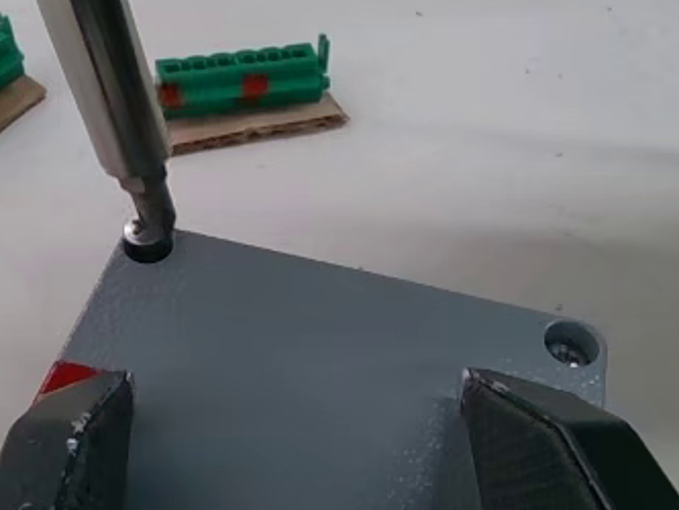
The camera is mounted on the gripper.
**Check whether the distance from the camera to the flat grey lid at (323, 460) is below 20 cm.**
Yep.

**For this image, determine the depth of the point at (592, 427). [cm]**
Around 7.8 cm.

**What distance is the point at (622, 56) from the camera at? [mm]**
Around 259 mm.

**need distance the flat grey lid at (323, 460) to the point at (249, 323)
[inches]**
Around 0.8 in.

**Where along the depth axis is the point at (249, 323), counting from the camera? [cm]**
Around 10.5 cm.

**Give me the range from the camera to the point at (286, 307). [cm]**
Around 10.9 cm.

